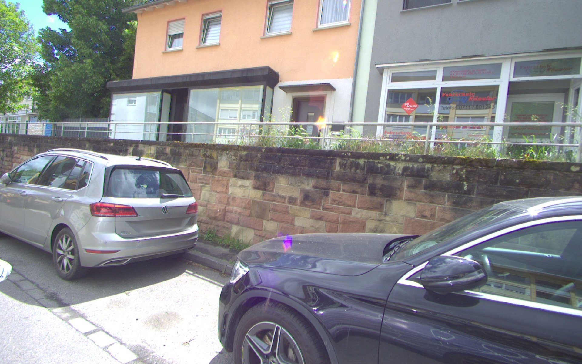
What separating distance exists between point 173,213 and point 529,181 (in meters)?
4.43

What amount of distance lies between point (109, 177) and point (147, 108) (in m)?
9.86

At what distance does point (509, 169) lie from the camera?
11.4ft

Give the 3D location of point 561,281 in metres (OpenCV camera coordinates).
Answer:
(2.16, 0.71, 2.40)

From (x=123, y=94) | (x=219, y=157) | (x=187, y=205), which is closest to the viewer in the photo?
(x=187, y=205)

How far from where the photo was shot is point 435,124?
4038mm

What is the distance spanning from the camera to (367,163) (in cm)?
434

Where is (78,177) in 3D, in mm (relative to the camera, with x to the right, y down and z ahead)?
(-2732, -151, 3822)

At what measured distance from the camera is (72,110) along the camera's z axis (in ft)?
48.0

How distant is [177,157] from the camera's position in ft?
21.2

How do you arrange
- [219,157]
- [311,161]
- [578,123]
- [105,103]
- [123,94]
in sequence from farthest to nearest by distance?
[105,103] > [123,94] > [219,157] > [311,161] > [578,123]

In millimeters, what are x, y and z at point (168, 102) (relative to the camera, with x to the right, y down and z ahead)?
(-5051, -3410, 12172)

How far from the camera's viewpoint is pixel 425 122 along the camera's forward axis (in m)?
4.09

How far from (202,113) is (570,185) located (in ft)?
35.8

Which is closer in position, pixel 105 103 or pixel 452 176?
pixel 452 176

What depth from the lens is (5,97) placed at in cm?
1885

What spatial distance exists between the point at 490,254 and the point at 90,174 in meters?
4.37

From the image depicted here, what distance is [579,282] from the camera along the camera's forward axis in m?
2.27

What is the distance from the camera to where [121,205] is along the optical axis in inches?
142

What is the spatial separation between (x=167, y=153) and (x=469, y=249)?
239 inches

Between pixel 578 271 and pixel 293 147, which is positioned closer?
pixel 578 271

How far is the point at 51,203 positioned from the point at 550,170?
5976mm

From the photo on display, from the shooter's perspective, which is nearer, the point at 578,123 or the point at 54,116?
the point at 578,123
